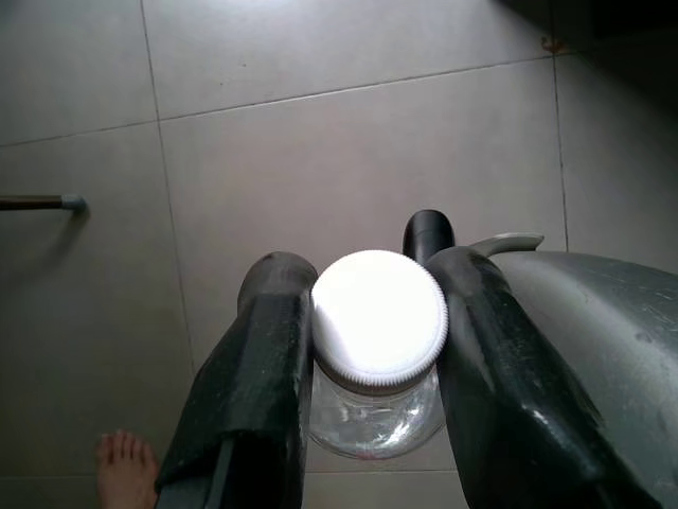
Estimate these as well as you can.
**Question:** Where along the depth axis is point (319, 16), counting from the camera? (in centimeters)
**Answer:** ~61.8 centimeters

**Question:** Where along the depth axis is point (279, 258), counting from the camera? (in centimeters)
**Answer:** ~9.2 centimeters

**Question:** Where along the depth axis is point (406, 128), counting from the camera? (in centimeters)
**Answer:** ~61.4 centimeters

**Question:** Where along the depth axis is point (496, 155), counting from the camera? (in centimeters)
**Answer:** ~59.9 centimeters

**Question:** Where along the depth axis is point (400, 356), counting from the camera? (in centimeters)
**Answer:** ~7.7 centimeters

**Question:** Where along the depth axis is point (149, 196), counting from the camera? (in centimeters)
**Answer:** ~69.6 centimeters

